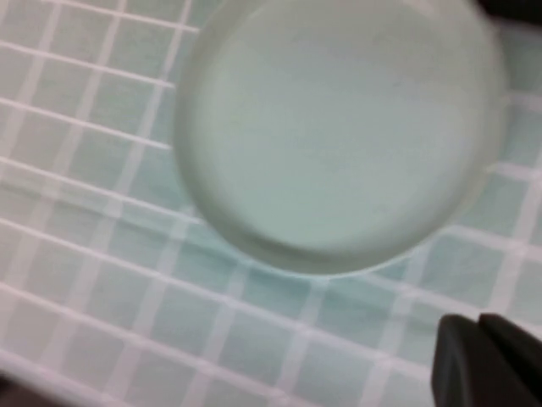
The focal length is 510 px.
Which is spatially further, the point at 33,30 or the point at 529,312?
the point at 33,30

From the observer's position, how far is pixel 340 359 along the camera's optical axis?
0.31 metres

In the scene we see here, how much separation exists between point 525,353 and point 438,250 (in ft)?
0.71

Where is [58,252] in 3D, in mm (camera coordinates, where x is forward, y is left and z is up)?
(354, 141, -30)

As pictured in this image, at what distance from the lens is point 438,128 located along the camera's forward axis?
30.9 cm

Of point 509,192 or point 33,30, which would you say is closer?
point 509,192

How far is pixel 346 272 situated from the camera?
12.13 inches

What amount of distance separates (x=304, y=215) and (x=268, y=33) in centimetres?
12.2

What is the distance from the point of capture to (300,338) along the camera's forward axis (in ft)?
1.03

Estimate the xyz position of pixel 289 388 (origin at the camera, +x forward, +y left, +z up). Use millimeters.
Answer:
(313, -15, -109)

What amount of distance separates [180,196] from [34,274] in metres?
0.12

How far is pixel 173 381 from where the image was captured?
1.076ft

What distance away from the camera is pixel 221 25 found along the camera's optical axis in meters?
0.34

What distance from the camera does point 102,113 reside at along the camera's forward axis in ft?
1.18

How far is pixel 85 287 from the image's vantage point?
347mm

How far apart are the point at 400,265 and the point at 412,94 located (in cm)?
10.4

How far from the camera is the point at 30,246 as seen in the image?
35.8cm

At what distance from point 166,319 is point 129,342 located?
2.9cm

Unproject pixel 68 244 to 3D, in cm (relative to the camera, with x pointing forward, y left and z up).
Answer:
(35.3, 13.4, -2.4)

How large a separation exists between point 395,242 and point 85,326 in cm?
21.0
